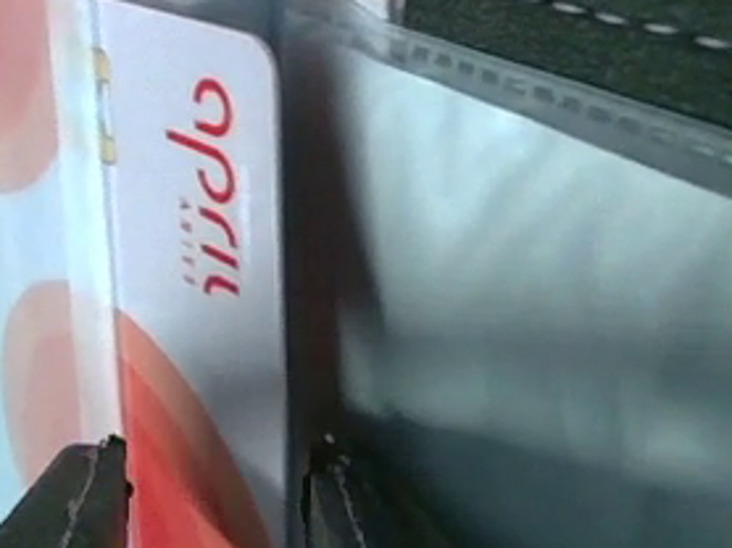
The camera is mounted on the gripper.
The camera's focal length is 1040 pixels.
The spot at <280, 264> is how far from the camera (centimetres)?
About 8.3 cm
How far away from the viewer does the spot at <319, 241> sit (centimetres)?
About 8.7 cm
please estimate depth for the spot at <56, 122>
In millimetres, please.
About 99 mm
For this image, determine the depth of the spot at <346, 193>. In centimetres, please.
About 8.3 cm
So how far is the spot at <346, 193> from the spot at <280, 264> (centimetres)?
About 0.8 cm
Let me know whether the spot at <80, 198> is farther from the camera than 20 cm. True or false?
False
